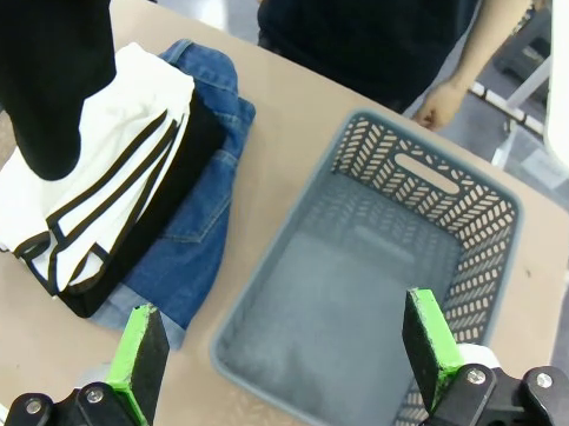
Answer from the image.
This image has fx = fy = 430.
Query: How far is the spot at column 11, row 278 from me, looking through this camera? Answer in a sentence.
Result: Measured from the camera, the spot at column 11, row 278 is 43.0 centimeters away.
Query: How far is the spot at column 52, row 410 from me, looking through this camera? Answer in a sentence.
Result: Measured from the camera, the spot at column 52, row 410 is 8.6 centimeters away.
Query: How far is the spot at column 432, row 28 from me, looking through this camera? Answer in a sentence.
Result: Measured from the camera, the spot at column 432, row 28 is 60.6 centimeters away.
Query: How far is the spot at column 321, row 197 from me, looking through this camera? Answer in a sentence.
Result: Measured from the camera, the spot at column 321, row 197 is 52.4 centimeters away.
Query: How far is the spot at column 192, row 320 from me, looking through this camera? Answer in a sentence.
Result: Measured from the camera, the spot at column 192, row 320 is 44.9 centimeters away.
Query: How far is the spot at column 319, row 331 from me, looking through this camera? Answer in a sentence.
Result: Measured from the camera, the spot at column 319, row 331 is 46.2 centimeters away.
